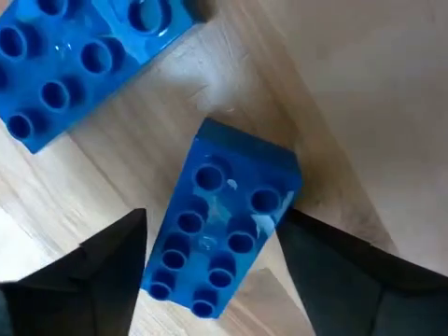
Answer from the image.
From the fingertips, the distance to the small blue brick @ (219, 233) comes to 0.020 meters.
